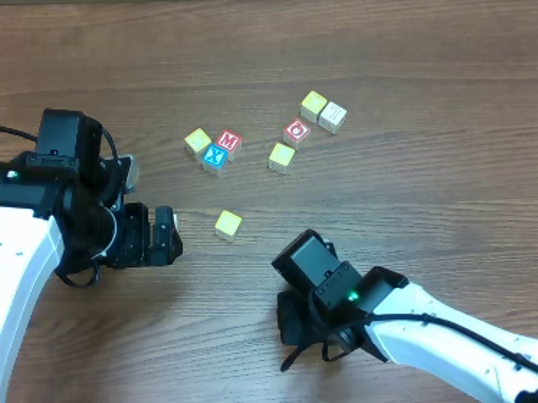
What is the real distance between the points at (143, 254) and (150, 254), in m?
0.02
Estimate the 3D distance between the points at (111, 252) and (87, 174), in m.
0.10
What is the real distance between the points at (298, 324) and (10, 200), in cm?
39.5
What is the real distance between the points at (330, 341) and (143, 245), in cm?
26.5
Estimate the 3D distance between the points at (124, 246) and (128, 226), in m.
0.02
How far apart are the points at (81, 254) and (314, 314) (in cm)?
26.8
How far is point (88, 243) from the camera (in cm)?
65.6
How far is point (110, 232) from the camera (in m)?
0.68
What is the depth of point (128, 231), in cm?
70.6
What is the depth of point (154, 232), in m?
0.72
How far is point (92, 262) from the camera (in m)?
0.71
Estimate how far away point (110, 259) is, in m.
0.70
